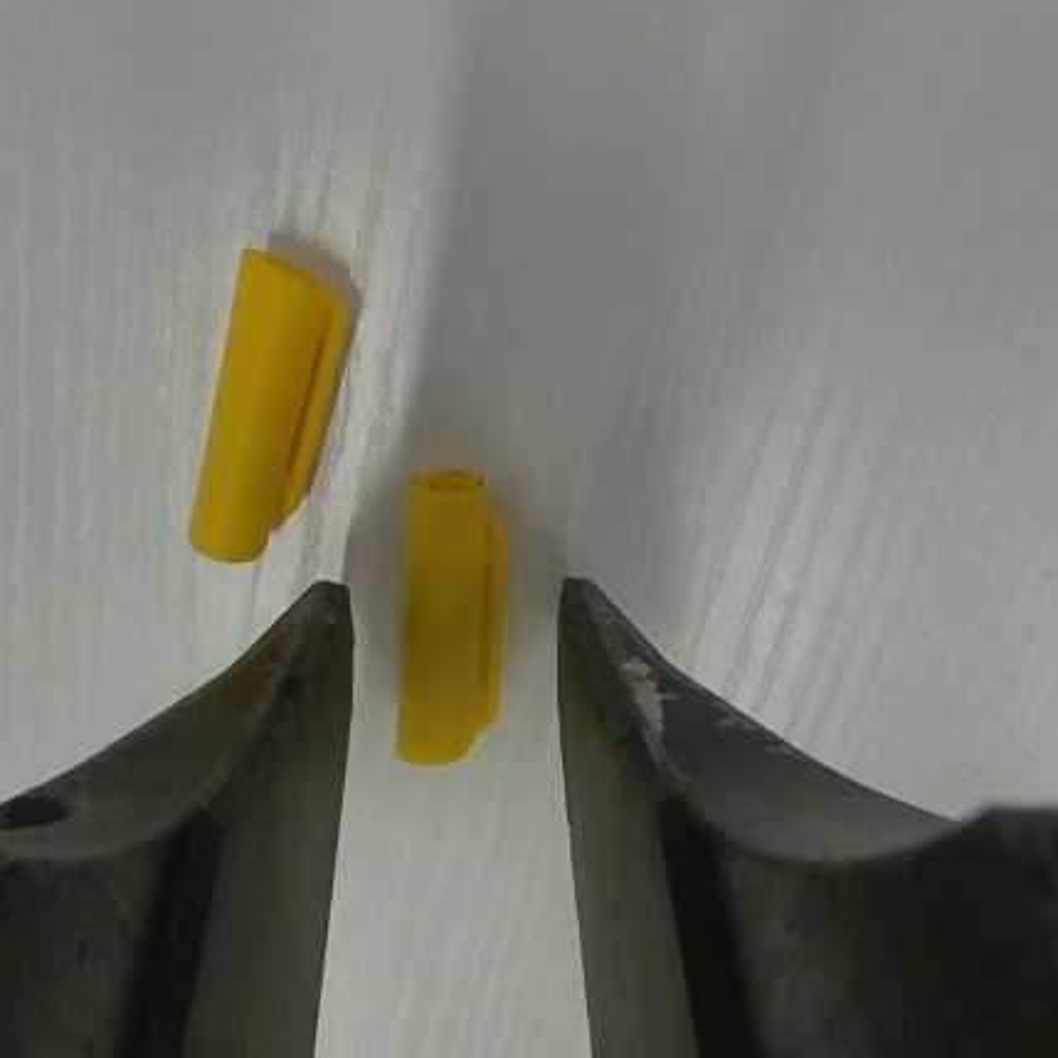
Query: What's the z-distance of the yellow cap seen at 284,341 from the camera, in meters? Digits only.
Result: 0.136
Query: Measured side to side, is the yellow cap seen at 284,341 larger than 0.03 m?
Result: no
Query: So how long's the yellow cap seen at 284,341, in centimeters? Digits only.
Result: 4.1
